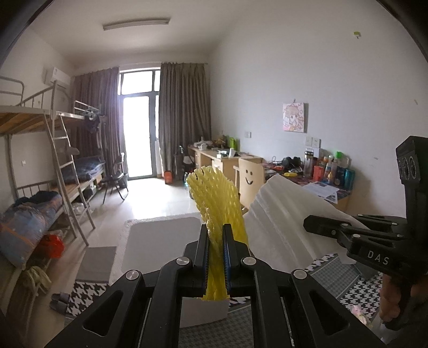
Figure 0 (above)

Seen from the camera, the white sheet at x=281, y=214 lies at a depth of 0.18m.
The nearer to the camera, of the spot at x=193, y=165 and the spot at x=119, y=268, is the spot at x=119, y=268.
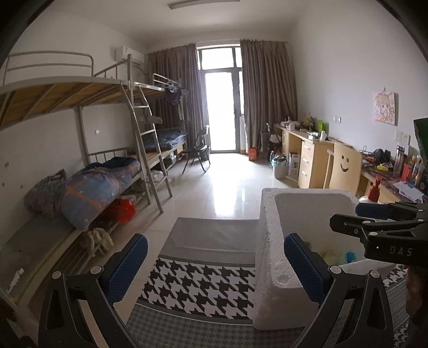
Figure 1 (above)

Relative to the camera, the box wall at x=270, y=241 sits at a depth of 0.16m.
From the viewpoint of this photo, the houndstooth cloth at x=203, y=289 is 0.26m away.
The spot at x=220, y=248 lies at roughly 0.36m from the camera.
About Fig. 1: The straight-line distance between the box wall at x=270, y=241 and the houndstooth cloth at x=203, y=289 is 0.19m.
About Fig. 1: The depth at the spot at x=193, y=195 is 2.15m.
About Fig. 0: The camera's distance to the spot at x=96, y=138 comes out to 2.54m.
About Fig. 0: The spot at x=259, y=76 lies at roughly 1.77m from the camera.
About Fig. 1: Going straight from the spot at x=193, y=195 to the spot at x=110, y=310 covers 2.12m.
